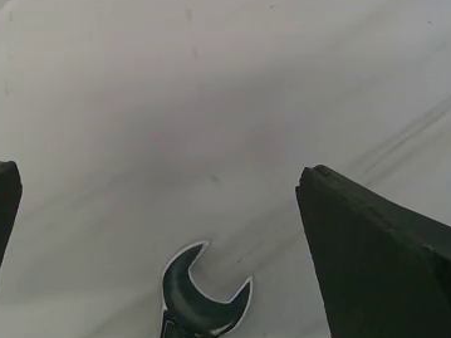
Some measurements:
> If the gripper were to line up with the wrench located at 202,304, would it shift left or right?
Right.
